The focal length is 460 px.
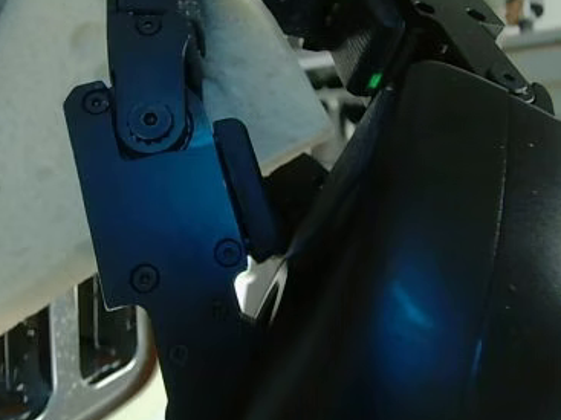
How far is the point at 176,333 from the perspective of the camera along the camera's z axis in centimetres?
6.9

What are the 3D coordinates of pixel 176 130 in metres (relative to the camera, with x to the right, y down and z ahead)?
(-0.016, -0.012, 0.070)

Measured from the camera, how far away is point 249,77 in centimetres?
9.2

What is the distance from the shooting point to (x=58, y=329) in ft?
0.547

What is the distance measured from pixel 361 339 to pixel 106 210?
4.1 centimetres

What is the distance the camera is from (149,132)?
0.069 meters

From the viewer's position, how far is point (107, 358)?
189 mm

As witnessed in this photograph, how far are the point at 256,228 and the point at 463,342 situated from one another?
0.113ft

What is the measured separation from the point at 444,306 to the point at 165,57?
54 mm

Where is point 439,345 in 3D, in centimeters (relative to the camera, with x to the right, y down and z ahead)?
(1.7, 1.5, 5.2)

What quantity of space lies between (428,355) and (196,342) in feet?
0.110

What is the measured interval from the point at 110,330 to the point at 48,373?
0.104 ft

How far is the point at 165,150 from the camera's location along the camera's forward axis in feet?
0.228

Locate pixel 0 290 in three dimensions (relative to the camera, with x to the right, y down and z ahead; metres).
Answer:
(-0.062, 0.018, 0.103)

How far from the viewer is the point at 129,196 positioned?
0.227 ft

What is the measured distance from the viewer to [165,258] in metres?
0.069

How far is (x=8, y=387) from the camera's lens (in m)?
0.149
